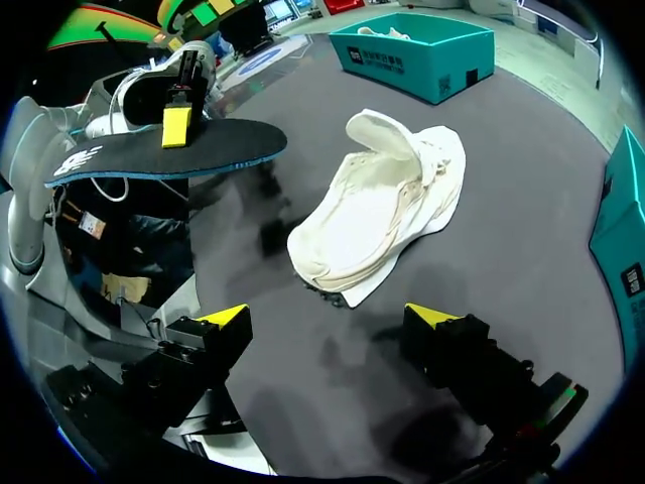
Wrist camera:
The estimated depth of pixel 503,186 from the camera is 234mm.
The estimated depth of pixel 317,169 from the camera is 376mm.
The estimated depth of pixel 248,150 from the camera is 157mm.
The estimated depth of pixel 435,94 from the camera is 321mm.
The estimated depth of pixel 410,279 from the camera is 243mm.
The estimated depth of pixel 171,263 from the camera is 1116mm.
